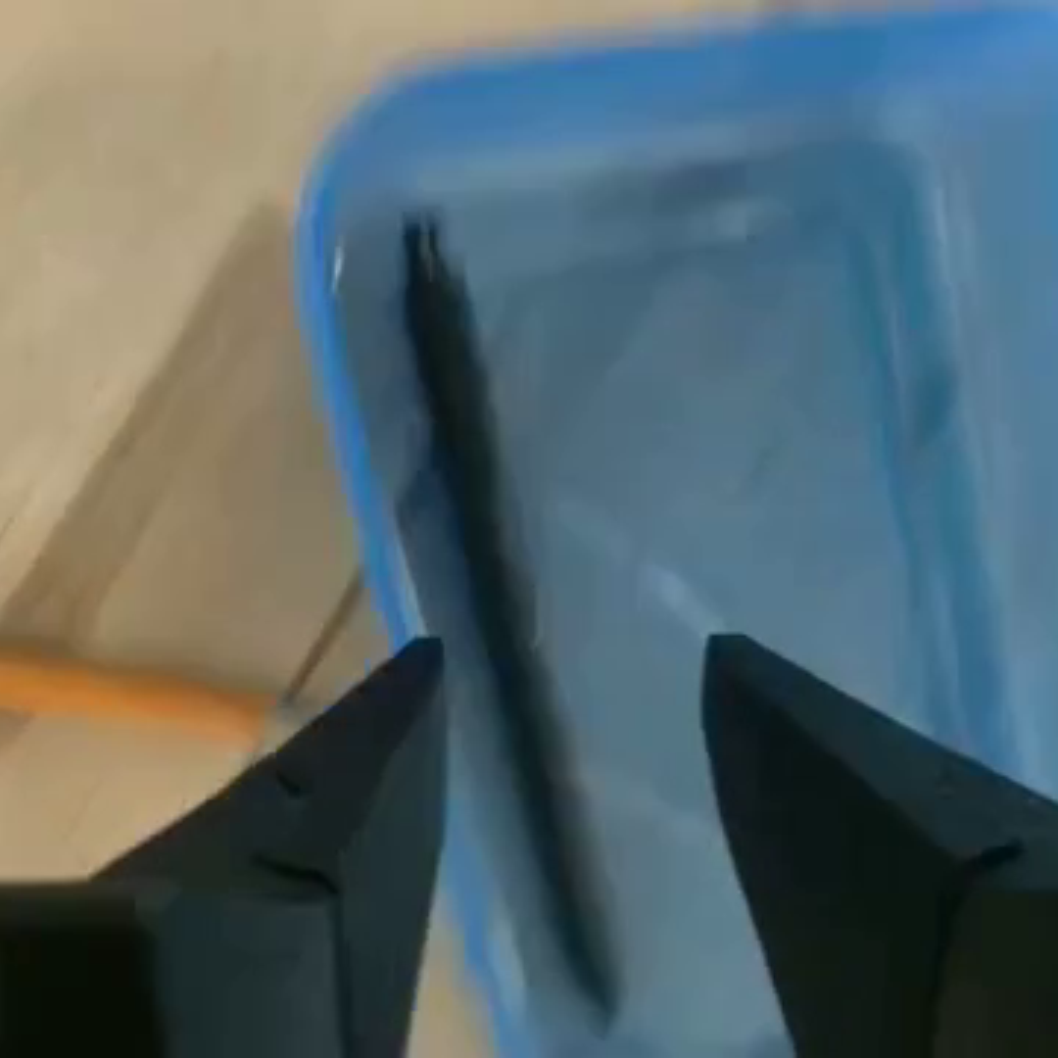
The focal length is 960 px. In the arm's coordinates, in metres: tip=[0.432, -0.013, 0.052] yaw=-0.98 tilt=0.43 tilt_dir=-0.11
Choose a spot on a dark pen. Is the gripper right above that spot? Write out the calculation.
Dark pen: at (504, 609)
Spot straight below the gripper: (470, 621)
Gap right in the picture ≈ 0.006 m
Gap up in the picture ≈ 0.002 m
Picture right, in the arm's axes = (cos(yaw), sin(yaw)) = (cos(-0.98), sin(-0.98)) = (0.557, -0.830)
Picture up, in the arm's axes = (-sin(yaw), cos(yaw)) = (0.830, 0.557)
Move = gap right × picture right + gap up × picture up = 0.006 × (0.557, -0.830) + 0.002 × (0.830, 0.557) = (0.005, -0.004) m
Target = tip + move = (0.432, -0.013) + (0.005, -0.004) = (0.437, -0.017) m
Length of the move = √(0.005² + (-0.004)²) = 0.006 m
Lined up (within 0.02 m)? 0.006 < 0.02, so yes
